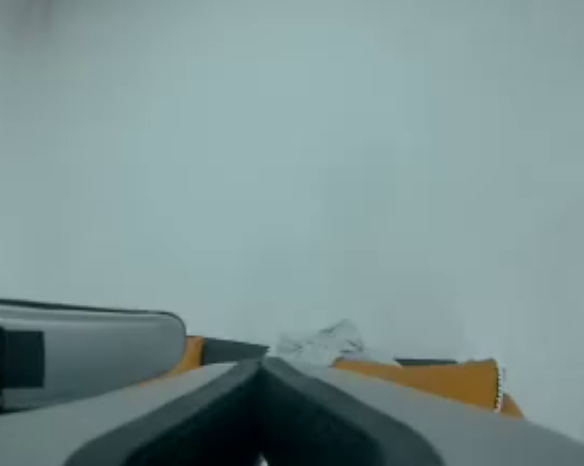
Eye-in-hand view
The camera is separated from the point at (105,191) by 52.7 in.
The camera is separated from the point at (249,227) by 46.2 in.
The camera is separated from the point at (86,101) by 53.4 in.
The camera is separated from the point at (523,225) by 36.8 in.
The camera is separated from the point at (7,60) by 52.8 in.
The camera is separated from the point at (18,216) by 59.5 in.
